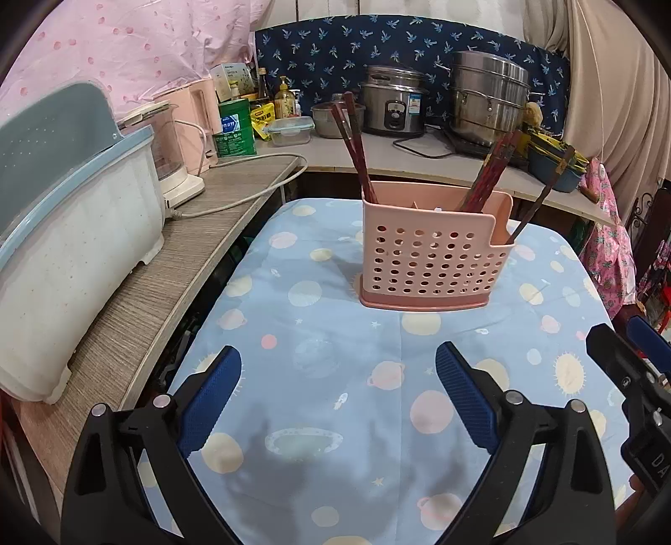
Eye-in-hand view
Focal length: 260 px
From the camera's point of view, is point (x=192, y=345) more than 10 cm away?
yes
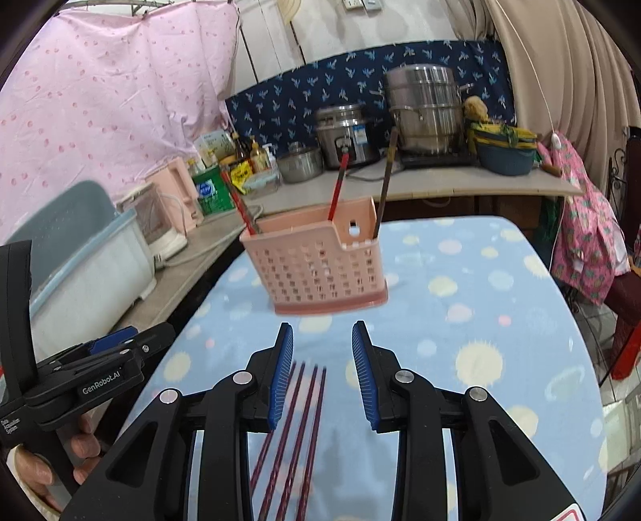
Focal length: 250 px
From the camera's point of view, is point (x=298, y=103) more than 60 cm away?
yes
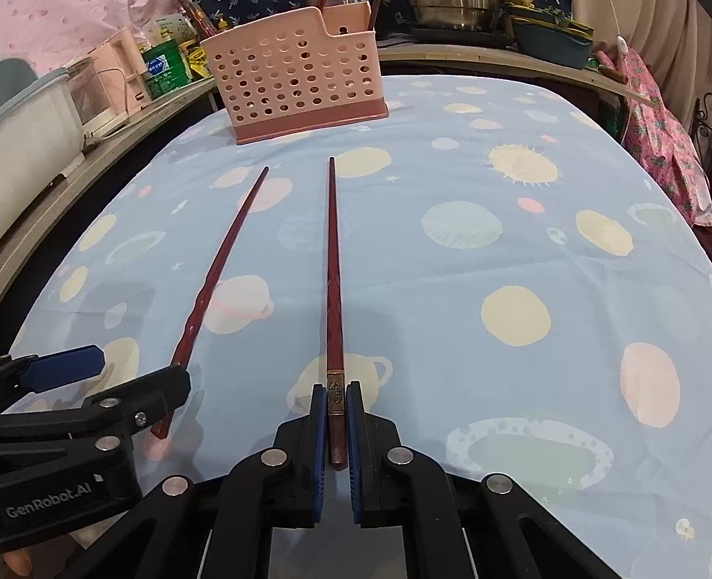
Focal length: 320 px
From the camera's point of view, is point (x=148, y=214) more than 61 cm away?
no
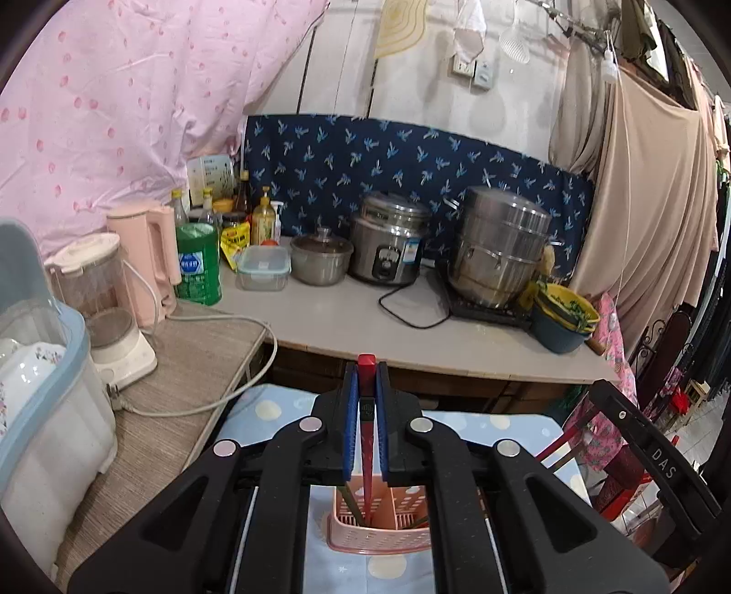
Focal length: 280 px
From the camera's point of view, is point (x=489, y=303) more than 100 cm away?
no
